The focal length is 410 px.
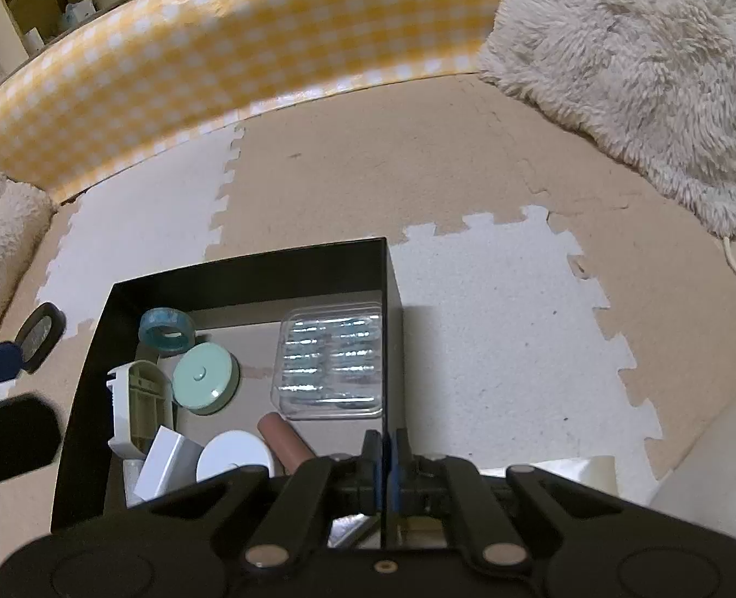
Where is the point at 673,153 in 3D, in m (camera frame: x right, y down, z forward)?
(0.258, -0.134, 0.260)

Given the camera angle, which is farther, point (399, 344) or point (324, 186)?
point (324, 186)

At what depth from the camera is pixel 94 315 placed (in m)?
0.34

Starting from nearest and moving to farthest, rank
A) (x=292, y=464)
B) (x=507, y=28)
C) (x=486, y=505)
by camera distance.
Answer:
(x=486, y=505), (x=292, y=464), (x=507, y=28)

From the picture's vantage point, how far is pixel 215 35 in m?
0.37

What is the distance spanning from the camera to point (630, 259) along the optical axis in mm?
256

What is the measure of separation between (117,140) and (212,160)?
19.0cm

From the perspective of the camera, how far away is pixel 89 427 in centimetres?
20.2

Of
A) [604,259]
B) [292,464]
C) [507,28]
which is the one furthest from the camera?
[507,28]

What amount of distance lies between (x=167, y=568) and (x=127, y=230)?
1.493 feet

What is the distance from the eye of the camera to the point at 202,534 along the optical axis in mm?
57

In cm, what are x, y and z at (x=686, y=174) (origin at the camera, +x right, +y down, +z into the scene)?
(27.2, -11.7, 25.9)

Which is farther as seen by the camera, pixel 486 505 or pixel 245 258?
pixel 245 258

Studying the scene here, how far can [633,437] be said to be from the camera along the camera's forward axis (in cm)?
18.6

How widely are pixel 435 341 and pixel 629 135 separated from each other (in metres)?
0.26

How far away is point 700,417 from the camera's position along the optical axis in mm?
180

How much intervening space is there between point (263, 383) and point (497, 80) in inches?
16.50

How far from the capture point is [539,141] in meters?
0.35

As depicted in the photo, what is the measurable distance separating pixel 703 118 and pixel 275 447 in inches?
15.54

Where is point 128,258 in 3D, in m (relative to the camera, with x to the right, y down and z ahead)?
(-0.254, -0.049, 0.375)

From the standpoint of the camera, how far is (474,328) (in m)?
0.25

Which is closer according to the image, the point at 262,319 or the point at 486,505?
the point at 486,505

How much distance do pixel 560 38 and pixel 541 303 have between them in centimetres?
26.4
